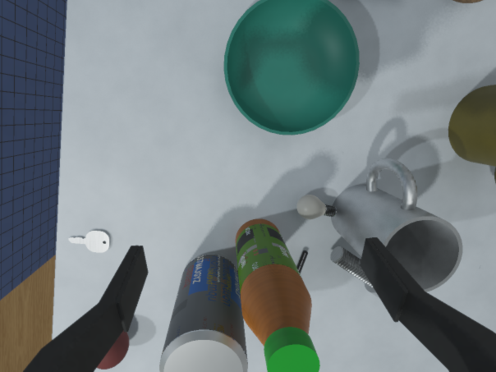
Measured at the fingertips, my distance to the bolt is 8.5 in.
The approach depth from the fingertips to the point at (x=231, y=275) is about 4.7 in.
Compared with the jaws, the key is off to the left.
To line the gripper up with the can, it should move 1.1 in to the left and 4.0 in down.
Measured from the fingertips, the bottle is 3.0 in away.
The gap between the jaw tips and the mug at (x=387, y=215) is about 6.1 in.
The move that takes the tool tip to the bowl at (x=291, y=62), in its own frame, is 2.1 in to the right, 2.8 in up and 7.6 in forward.
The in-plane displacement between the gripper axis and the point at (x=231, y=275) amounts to 0.3 in to the left and 5.1 in down.
